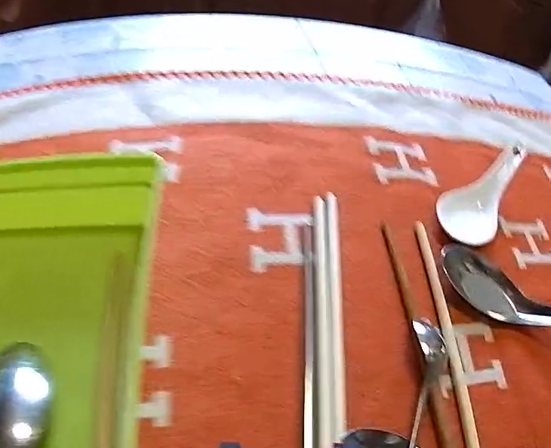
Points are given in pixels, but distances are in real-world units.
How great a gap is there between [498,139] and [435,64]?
0.433 feet

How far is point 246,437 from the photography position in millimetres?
182

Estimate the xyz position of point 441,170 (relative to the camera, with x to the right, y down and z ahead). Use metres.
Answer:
(0.119, -0.044, 0.326)

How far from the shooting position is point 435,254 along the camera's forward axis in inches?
10.54

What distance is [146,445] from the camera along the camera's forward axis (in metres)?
0.17

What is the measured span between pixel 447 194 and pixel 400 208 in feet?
0.12

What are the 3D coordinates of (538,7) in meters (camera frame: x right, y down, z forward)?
(0.602, -0.560, 0.900)

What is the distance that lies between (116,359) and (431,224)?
0.664ft

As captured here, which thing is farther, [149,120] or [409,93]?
[409,93]

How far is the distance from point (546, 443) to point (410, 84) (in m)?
0.33

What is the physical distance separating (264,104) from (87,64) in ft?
0.55

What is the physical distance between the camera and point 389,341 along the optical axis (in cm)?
22.3

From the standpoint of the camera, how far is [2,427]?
152mm

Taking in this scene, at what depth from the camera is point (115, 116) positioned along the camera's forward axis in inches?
12.54

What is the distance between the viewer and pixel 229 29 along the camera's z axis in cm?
44.4

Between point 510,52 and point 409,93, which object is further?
point 510,52

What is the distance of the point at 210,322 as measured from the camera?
217mm

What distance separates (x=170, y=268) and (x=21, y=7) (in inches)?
24.79

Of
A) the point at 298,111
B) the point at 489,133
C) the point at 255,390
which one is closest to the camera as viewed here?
the point at 255,390

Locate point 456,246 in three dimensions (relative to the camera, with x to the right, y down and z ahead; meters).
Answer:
(0.106, 0.010, 0.260)

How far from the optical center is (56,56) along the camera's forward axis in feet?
1.27

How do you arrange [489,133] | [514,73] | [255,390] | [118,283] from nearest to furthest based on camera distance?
[255,390]
[118,283]
[489,133]
[514,73]

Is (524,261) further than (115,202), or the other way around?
(524,261)
